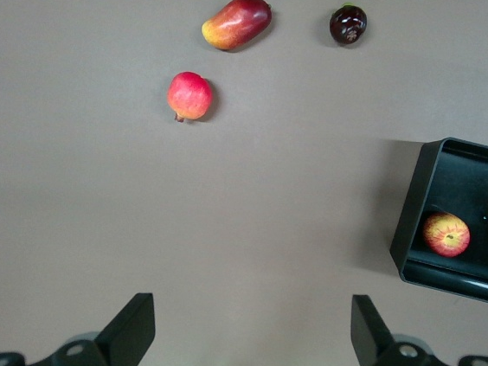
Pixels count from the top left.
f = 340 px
Is the apple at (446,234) too wide to fit between gripper fingers that open to 0.056 meters? True or false? True.
Should the small dark purple fruit at (349,21) go left or right if it is to be horizontally centred in this photo? Left.
What horizontal direction, left or right, takes the apple to the small dark purple fruit at (349,21) in this picture? Left.
in the photo, does the box at (459,177) have to go down or up to get to the oval red-orange mango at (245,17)? Up.
